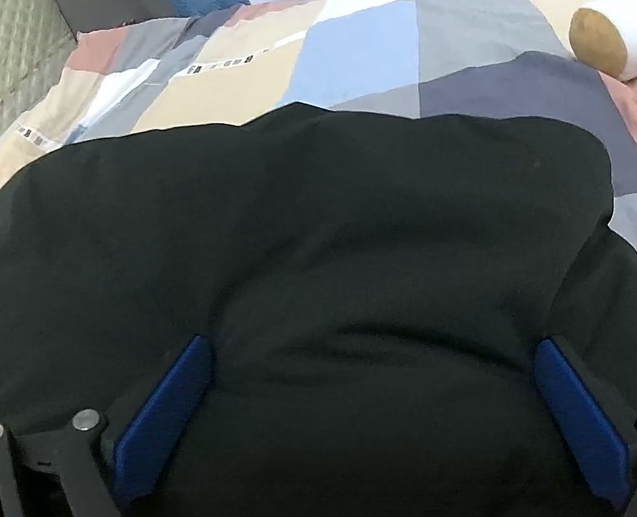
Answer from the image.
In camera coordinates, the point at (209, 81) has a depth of 520 mm.
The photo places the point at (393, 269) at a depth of 109 mm.
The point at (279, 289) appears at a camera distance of 115 mm.
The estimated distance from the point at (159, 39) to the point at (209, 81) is 418 mm.
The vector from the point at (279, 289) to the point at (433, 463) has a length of 64 mm.
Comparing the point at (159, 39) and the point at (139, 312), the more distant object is the point at (159, 39).
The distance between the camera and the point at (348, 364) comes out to 101 mm.
